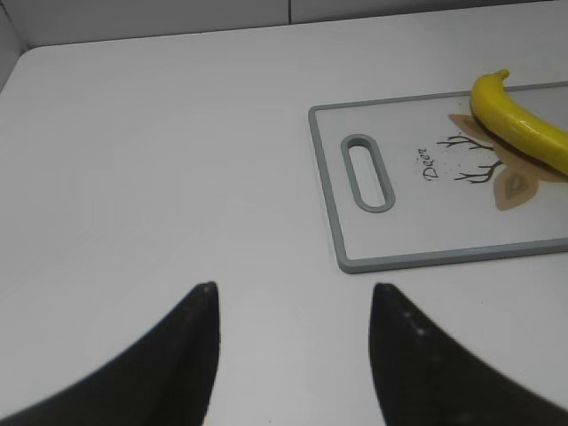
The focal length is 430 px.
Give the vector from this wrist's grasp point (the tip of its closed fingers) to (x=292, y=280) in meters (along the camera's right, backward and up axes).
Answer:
(0.003, -0.258, -0.038)

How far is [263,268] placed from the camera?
0.39 meters

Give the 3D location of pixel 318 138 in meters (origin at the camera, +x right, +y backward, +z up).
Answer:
(0.035, -0.482, 0.068)

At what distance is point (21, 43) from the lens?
24.70 inches

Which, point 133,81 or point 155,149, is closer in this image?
point 155,149

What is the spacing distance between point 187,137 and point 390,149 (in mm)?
228

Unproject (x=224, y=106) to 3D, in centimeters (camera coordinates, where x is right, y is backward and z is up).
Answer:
(-7.7, -53.5, 11.5)

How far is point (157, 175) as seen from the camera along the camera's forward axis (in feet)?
1.52

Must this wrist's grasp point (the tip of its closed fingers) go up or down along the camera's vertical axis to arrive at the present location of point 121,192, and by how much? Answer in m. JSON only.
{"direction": "up", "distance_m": 0.040}

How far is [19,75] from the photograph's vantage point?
591 mm

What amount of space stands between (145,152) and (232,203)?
0.13 m

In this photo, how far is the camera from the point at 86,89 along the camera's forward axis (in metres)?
0.57

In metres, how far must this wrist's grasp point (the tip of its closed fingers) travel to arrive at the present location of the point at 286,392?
0.23

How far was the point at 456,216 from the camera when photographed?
1.334ft

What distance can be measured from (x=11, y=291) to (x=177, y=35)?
420mm

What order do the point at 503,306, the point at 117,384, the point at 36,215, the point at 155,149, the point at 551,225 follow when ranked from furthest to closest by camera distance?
the point at 155,149, the point at 36,215, the point at 551,225, the point at 503,306, the point at 117,384

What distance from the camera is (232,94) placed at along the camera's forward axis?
54.8 centimetres

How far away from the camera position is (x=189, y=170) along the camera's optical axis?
1.531 ft

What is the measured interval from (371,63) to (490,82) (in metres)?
0.15

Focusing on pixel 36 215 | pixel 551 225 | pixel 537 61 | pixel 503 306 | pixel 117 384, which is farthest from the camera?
pixel 537 61

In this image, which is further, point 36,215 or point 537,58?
point 537,58

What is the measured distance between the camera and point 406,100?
0.52m

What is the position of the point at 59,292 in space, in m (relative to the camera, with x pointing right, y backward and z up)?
(-0.197, -0.380, -0.080)

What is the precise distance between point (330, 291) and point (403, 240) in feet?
0.27

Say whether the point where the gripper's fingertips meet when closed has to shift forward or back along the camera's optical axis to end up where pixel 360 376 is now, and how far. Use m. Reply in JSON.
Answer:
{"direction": "forward", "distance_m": 0.205}

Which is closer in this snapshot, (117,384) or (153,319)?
(117,384)

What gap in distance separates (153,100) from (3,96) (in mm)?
197
